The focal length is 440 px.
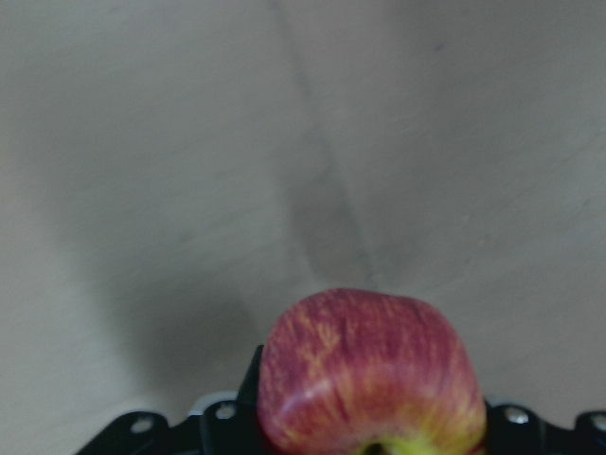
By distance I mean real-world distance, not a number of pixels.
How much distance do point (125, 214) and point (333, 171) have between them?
0.302 feet

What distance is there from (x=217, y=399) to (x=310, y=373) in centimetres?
3.3

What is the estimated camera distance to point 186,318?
19.6 centimetres

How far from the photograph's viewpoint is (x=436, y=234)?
193 millimetres

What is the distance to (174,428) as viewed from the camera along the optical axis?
0.104 metres

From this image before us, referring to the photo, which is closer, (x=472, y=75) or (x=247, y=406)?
(x=247, y=406)

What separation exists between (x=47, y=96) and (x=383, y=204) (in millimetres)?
148

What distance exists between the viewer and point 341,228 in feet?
0.628

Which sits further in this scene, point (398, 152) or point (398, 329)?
point (398, 152)

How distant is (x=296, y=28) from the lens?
0.181 m

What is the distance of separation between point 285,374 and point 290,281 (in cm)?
9.3

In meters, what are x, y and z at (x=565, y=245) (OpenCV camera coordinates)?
(0.115, 0.009, 0.194)

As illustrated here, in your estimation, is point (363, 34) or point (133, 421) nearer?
point (133, 421)

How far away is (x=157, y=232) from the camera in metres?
0.191

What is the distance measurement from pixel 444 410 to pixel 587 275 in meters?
0.139

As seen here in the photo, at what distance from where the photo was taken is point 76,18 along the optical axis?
0.178 meters

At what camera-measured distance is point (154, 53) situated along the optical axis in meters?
0.181

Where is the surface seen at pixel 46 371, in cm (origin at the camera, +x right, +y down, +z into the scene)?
(-11.8, 6.6, 19.8)

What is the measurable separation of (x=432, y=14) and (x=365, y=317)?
0.443 ft

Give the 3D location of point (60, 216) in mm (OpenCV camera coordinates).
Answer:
(-107, -4, 189)

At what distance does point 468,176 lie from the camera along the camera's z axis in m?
0.190
